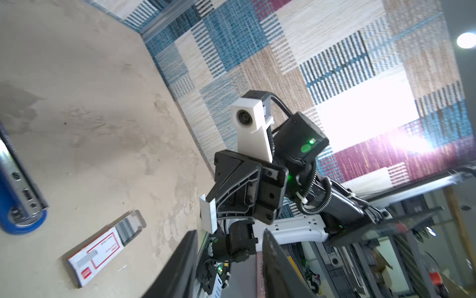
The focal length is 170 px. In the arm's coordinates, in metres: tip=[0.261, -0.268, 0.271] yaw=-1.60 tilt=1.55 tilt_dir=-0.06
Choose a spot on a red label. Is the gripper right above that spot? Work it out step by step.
Red label: pixel (86, 272)
Going straight down, the gripper lands: below the image
Offset right in the image ~ 0.041 m
Offset up in the image ~ 0.063 m
Image right, in the arm's axes = (cos(yaw), sin(yaw)) = (cos(-1.60), sin(-1.60)) = (-0.029, -1.000)
Image up, in the arm's axes = (-sin(yaw), cos(yaw)) = (1.000, -0.029)
Move = offset right * image right + offset up * image up = 0.041 * (-0.029, -1.000) + 0.063 * (1.000, -0.029) = (0.062, -0.043) m
New position = tip + move = (0.261, -0.268) + (0.062, -0.043) = (0.323, -0.311) m
Distance to move = sqrt(0.062**2 + (-0.043)**2) = 0.075 m
Lined up (within 0.02 m)? 0.075 >= 0.02, so no
